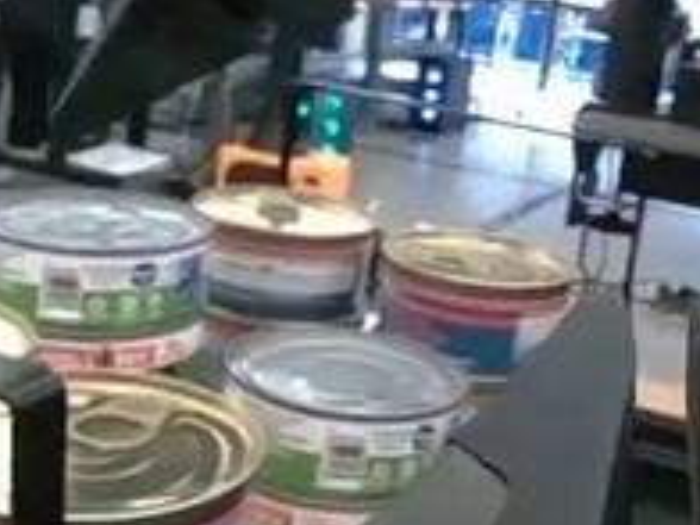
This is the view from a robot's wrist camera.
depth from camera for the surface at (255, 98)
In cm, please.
470.0 cm.
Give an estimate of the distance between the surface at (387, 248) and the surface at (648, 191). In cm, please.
55.3 cm.
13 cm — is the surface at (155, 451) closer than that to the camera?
Nope.
